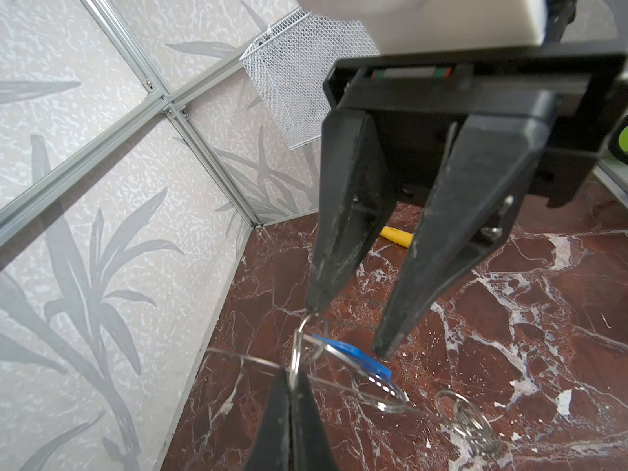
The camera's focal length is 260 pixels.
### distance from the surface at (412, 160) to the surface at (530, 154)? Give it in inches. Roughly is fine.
2

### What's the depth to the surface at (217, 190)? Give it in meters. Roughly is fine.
0.73

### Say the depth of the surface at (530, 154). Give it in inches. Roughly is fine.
3

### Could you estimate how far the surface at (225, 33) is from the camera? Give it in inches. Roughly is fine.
20

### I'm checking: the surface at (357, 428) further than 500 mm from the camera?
No

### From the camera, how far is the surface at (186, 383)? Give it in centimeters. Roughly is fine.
53

